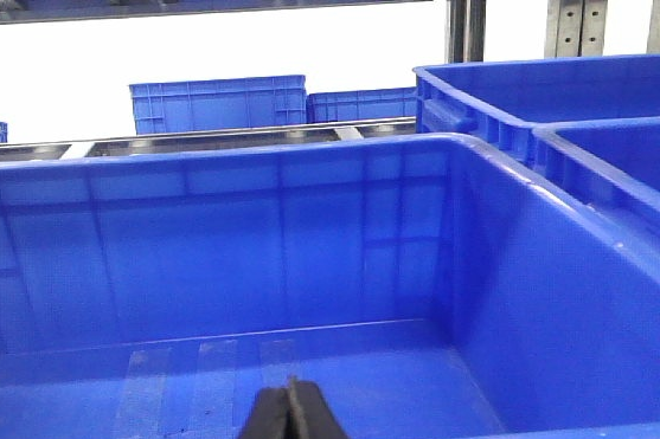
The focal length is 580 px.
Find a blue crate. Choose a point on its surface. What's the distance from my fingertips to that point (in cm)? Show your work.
Where the fingertips would meet: at (289, 429), depth: about 11.7 cm
Blue crate: at (252, 101), depth: about 126.1 cm
Ahead = object depth - fingertip depth = 126.1 - 11.7 = 114.4 cm
Right of the fingertips: about -7.2 cm
Down from the fingertips: about -40.2 cm
Straight-line distance = sqrt(ahead^2 + right^2 + down^2) = sqrt(114.4^2 + (-7.2)^2 + (-40.2)^2) = 121.5 cm
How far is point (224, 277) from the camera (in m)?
0.449
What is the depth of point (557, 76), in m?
0.697
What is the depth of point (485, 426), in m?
0.369
